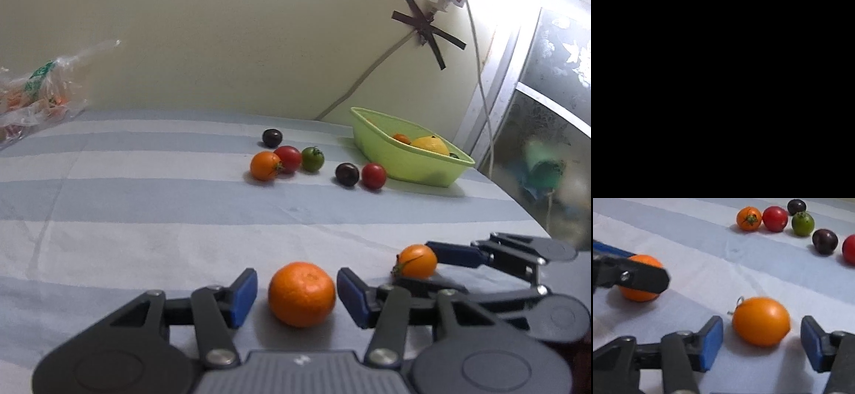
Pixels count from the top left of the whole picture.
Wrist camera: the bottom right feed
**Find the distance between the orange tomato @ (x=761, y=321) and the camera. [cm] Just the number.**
13.1

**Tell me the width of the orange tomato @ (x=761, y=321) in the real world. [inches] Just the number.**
1.3

